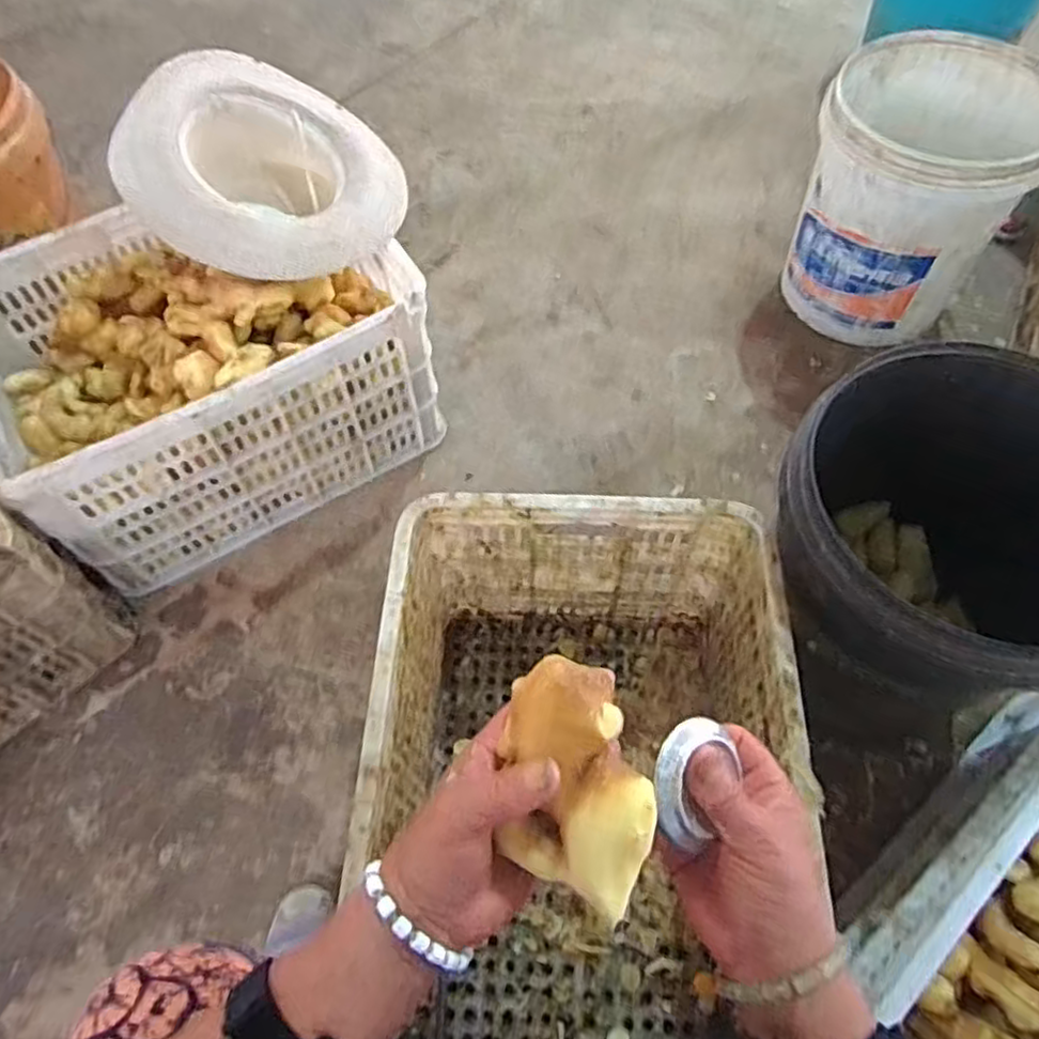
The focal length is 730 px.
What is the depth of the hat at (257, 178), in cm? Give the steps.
Edge pixels: (126, 105), (387, 244)
Physical size ~ 36.7 cm
Size in pixels = sqrt((387 - 126)**2 + (244 - 105)**2) = 296 px
Distance = focal length * physical size / size in pixels = 730 * 36.7 / 296 = 90.5 cm
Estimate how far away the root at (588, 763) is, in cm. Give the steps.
Edge pixels: (610, 671), (602, 919)
Physical size ~ 11.7 cm
Size in pixels = sqrt((610 - 602)**2 + (919 - 671)**2) = 248 px
Distance = focal length * physical size / size in pixels = 730 * 11.7 / 248 = 34.4 cm
